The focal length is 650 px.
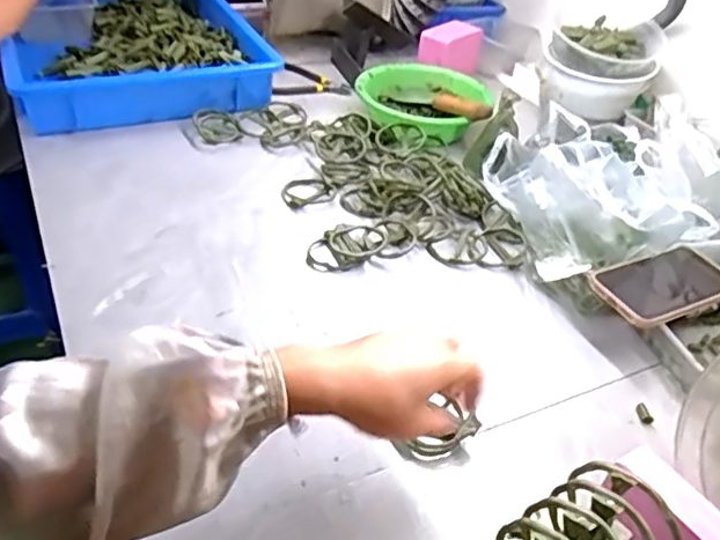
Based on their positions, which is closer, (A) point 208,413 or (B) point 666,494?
(A) point 208,413

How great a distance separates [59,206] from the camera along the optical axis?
2.550 feet

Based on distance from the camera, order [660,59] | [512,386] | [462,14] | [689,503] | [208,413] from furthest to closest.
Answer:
[462,14] > [660,59] > [512,386] > [689,503] > [208,413]

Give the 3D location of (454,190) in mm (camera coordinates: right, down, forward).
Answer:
(114, -96, 781)

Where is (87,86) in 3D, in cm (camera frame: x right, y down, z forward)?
(-36.4, -24.5, 86.1)

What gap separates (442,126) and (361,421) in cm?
61.7

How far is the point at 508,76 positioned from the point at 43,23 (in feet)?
2.705

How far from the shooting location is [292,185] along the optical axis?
2.749ft

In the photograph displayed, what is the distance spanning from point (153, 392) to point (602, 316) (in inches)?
20.77

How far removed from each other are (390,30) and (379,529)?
3.089 feet

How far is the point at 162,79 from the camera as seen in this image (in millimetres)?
901

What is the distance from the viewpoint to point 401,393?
39.3cm

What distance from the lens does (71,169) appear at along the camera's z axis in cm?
83.8

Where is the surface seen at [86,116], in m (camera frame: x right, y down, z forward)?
(-0.382, -0.214, 0.900)

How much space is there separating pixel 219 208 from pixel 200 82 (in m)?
0.251

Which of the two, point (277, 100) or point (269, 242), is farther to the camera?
point (277, 100)

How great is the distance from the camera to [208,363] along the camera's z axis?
1.115ft

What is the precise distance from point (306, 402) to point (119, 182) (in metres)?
0.554

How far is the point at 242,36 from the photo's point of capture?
3.525ft

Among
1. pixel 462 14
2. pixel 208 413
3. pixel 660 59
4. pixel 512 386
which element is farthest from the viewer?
pixel 462 14

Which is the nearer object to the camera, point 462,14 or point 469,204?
point 469,204

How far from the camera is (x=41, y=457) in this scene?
1.021 feet

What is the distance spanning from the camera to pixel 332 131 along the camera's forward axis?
0.913 meters
